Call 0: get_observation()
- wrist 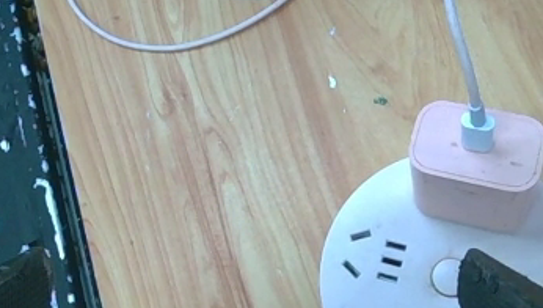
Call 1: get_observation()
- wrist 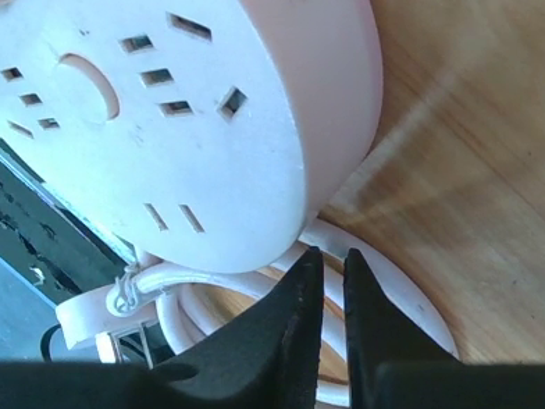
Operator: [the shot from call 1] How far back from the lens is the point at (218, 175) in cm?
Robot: Looks like 11.5 cm.
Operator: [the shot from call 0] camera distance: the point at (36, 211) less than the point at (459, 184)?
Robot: Nope.
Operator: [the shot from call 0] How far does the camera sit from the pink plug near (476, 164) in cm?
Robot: Somewhere near 21.7 cm.
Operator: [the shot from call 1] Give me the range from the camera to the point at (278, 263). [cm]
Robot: Maybe 15.1 cm.
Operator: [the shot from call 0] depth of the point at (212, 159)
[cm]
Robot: I'd estimate 32.2 cm.
